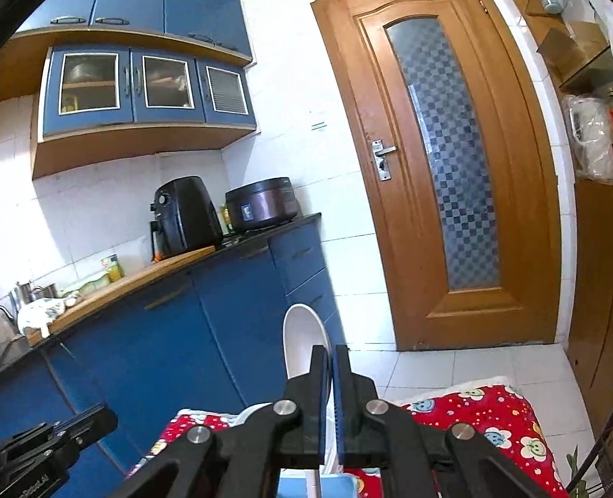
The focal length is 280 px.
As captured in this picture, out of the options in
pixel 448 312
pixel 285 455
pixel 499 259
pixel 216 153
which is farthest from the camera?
pixel 216 153

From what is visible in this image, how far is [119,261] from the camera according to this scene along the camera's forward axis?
3.157 feet

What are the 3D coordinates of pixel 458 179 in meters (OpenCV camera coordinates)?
(0.624, -0.310, 1.019)

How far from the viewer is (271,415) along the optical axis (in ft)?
0.22

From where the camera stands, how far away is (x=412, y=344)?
1292mm

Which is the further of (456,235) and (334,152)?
(334,152)

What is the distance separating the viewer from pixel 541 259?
0.89 m

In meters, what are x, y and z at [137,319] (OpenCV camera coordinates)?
(-0.414, 0.156, 0.574)

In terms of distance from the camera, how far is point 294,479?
139 mm

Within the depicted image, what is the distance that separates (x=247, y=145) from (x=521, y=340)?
1762 millimetres

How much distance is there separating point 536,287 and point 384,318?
2.602ft

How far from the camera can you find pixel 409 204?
113.8cm

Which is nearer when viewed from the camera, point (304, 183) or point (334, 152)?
point (334, 152)

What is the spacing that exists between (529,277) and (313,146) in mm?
1184

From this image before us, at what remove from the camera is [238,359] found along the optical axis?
0.84 m

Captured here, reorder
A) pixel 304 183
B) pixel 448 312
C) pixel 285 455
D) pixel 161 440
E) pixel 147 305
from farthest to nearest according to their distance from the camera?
pixel 304 183
pixel 448 312
pixel 147 305
pixel 161 440
pixel 285 455

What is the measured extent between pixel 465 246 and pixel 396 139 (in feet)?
1.80

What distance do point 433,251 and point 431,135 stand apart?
513 millimetres

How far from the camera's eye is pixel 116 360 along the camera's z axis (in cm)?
50.0

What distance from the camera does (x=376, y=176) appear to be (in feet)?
3.85

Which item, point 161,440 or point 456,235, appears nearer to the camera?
point 161,440

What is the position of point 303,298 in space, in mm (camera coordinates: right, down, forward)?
(-13, 218, 1209)

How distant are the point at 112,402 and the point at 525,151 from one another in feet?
5.23
